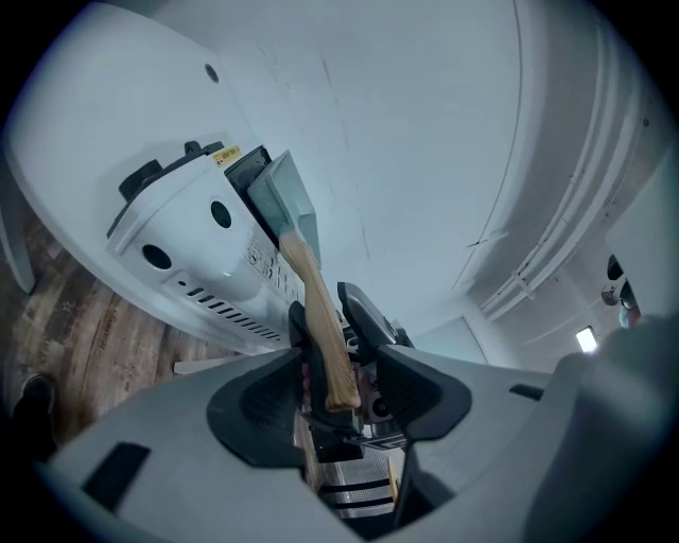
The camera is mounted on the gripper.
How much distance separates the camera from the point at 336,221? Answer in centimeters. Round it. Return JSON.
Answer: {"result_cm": 78}
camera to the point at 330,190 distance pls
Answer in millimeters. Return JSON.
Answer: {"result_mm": 656}
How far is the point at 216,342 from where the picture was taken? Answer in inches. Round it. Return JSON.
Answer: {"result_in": 6}
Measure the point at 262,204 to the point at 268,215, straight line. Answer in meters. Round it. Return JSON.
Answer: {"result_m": 0.02}
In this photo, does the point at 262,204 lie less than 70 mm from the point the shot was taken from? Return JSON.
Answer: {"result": false}
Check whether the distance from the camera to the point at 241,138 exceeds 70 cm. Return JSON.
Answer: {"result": false}
